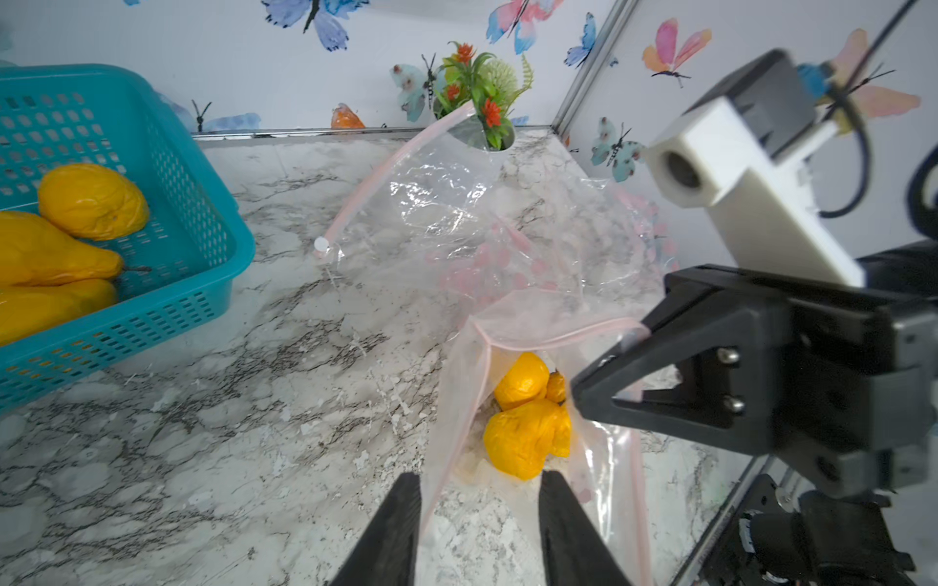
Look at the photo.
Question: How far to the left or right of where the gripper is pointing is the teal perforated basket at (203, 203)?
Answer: 248 mm to the left

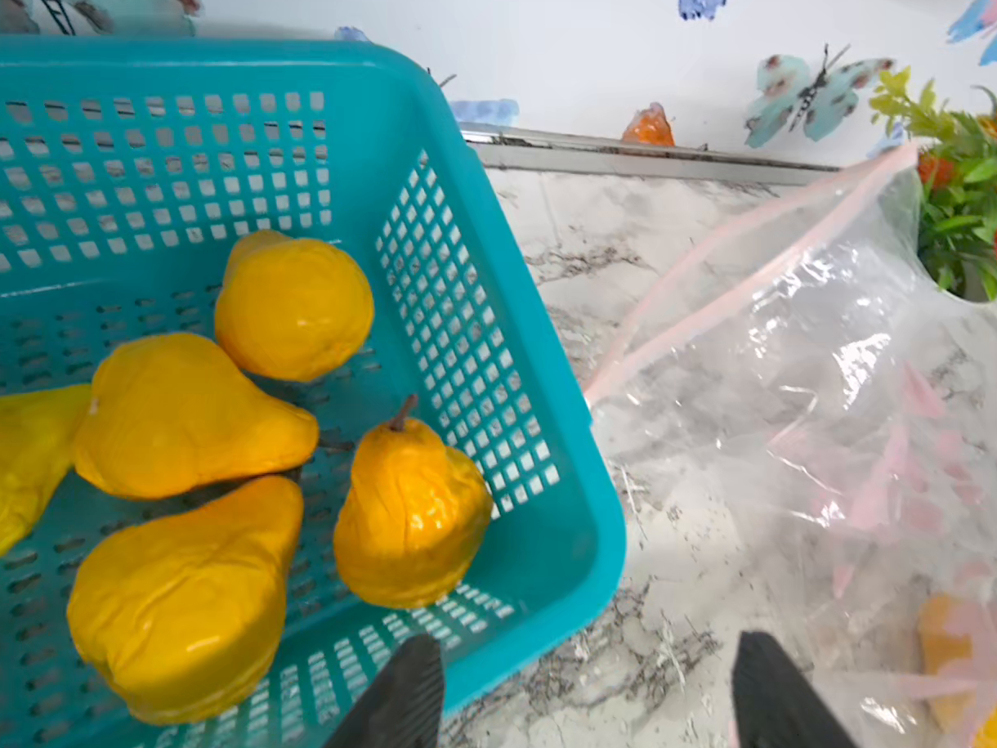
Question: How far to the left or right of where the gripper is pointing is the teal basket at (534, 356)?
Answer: 19 mm to the left

